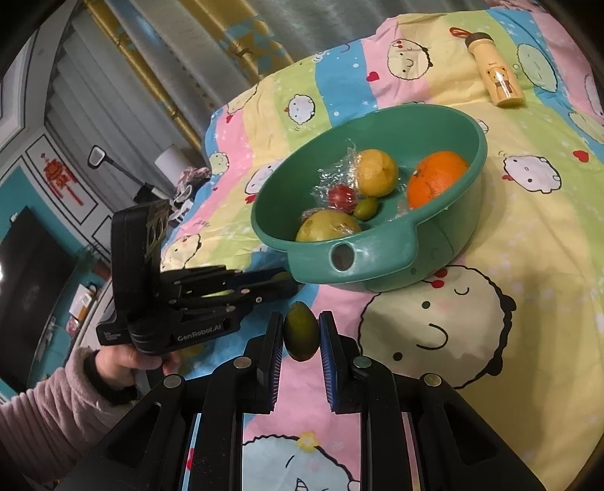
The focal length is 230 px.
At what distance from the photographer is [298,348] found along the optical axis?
0.109 m

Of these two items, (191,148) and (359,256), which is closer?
(359,256)

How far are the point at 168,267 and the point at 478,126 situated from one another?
553mm

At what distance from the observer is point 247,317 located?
226 mm

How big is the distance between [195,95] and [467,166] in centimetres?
122.7

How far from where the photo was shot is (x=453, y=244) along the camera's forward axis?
12.2 centimetres

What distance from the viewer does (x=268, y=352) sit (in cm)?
8.5

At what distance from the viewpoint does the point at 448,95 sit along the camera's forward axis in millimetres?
297

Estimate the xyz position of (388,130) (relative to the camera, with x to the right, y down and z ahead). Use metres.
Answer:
(0.099, -0.143, 0.219)

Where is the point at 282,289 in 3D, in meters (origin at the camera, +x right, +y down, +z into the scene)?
(-0.016, 0.028, 0.205)

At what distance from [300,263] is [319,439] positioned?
0.109 meters

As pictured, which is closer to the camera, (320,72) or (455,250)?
(455,250)

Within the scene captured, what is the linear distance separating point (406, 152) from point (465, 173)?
0.155 metres

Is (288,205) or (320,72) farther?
(320,72)

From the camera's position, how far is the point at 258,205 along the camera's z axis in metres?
0.207

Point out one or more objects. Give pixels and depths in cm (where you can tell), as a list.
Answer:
- pink sleeve [49,411]
- orange [433,177]: 13.4 cm
- small red fruit [341,196]: 23.1 cm
- small green fruit [366,209]: 22.0 cm

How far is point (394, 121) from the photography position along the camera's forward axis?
0.208 meters

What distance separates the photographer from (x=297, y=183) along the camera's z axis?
25.1 cm
